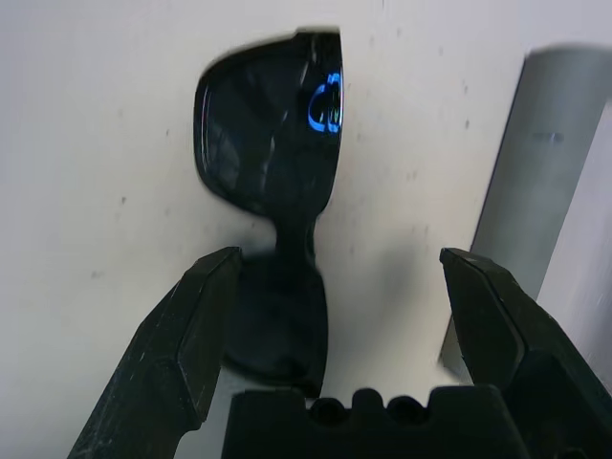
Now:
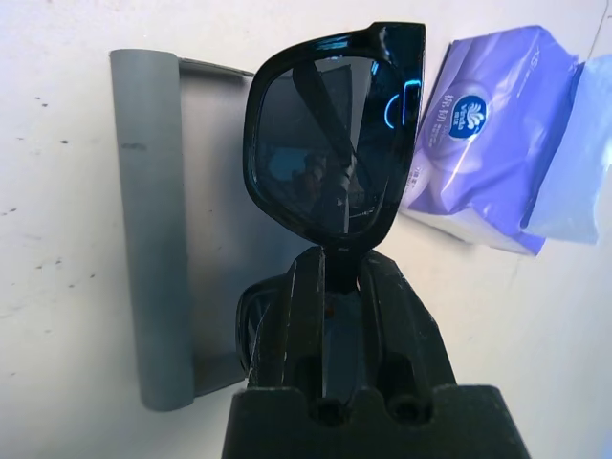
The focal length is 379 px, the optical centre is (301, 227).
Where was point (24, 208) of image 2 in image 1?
[426, 179]
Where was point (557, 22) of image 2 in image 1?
out of view
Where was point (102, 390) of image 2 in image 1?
[412, 355]
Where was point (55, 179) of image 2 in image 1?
[454, 158]
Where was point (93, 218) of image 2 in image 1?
[466, 199]
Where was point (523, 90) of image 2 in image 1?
out of view
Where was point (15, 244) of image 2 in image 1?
[409, 208]
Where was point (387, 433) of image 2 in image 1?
on the gripper
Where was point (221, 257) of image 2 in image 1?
hidden
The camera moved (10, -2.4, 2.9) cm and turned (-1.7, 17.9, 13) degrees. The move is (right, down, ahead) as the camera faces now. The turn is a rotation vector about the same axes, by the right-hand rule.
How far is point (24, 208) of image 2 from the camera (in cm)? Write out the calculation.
In image 1: (426, 179)
Lens distortion: small
Without the rotation = (426, 179) rotated by (1.7, -17.9, -13) degrees = (290, 157)
Disparity in x = 290 − 24 = 266 px
Pixels from centre = 290 − 301 = -11 px
Depth = (focal length × move right − pixels from centre × move ahead) / disparity = (379 × 10 − (-11) × 2.9) / 266 = (3790 − (-31.9)) / 266 = 3821.9 / 266 = 14.4 cm
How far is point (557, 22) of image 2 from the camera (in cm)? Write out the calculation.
In image 1: out of view, so can't triangulate
Depth by eye ≈ 31.8 cm
